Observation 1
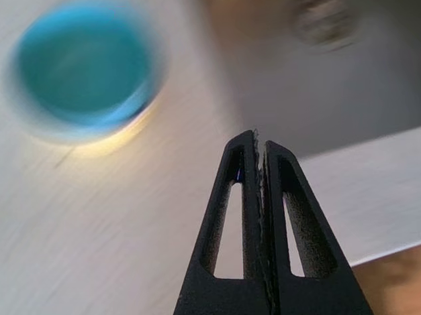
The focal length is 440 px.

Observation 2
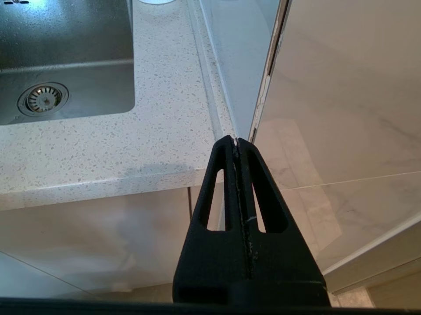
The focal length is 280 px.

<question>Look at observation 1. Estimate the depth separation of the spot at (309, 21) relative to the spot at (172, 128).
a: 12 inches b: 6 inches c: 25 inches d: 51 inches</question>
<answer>a</answer>
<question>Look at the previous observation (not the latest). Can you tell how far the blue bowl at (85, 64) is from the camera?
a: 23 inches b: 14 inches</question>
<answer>b</answer>
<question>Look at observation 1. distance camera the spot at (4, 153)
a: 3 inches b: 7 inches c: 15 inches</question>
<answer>c</answer>
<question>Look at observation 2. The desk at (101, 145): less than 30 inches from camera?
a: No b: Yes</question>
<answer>b</answer>
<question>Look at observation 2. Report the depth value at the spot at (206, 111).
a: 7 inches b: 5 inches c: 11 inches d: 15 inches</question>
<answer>d</answer>
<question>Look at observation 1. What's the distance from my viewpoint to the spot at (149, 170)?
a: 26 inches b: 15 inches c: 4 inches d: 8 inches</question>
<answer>b</answer>
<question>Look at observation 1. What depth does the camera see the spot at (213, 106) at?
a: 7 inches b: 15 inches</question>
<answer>b</answer>
